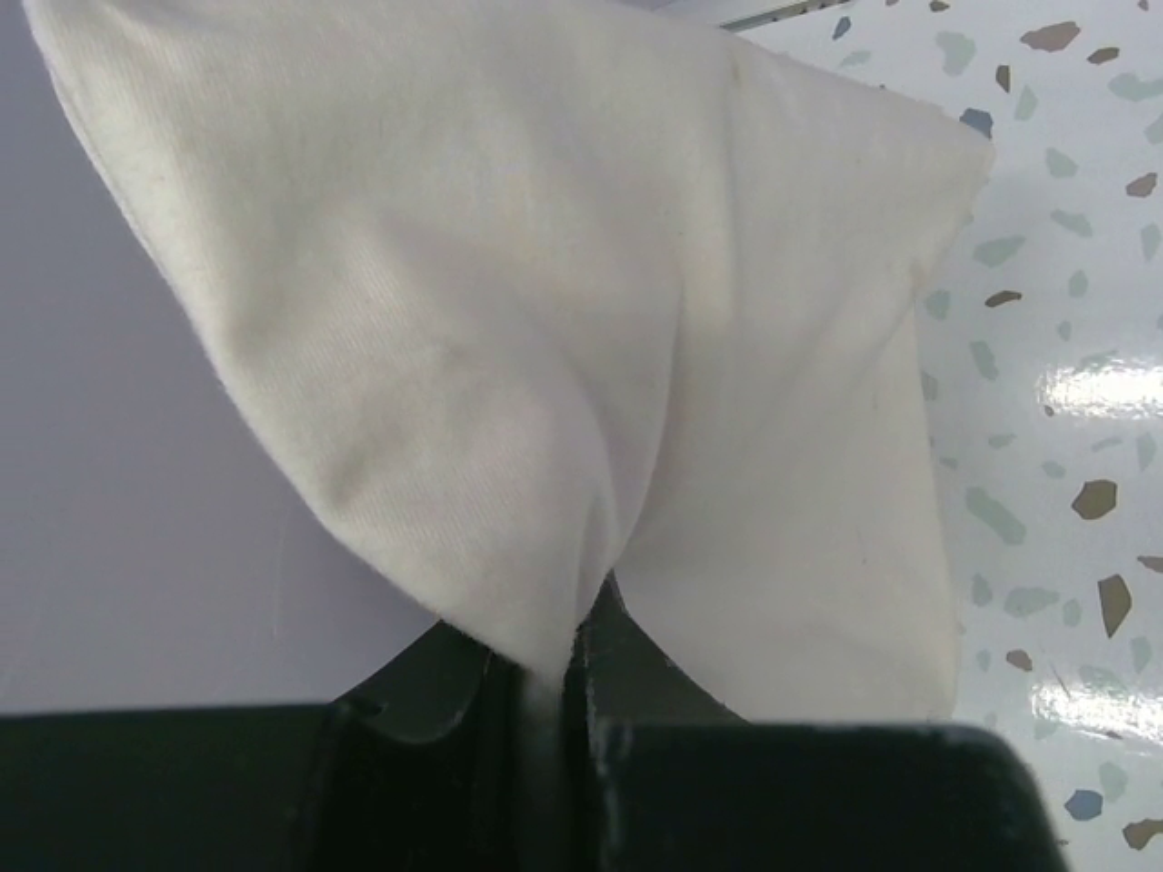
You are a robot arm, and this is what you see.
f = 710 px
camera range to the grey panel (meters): 0.327
